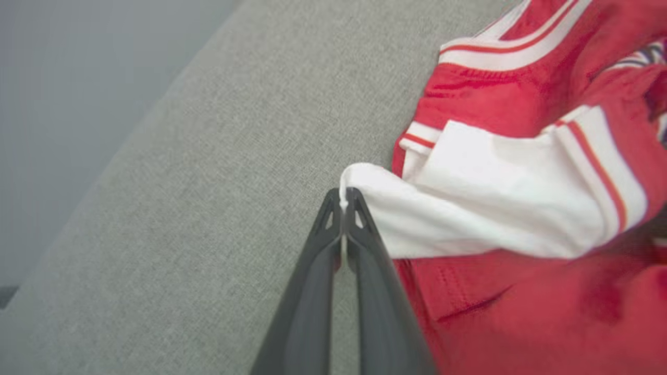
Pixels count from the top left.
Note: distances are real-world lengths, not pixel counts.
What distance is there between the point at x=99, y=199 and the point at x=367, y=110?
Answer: 0.229 m
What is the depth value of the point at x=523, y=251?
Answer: 0.102 m
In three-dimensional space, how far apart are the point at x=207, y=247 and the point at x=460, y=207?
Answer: 0.152 m
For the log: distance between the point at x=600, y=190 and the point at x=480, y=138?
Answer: 0.046 m
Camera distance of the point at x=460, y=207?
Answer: 0.107 m
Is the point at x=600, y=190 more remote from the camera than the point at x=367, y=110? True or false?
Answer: False
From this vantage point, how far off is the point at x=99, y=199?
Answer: 0.204 m
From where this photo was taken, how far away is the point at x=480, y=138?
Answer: 0.111 m
